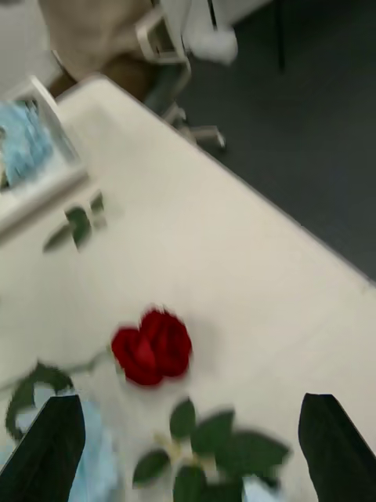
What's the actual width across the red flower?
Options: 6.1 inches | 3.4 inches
3.4 inches
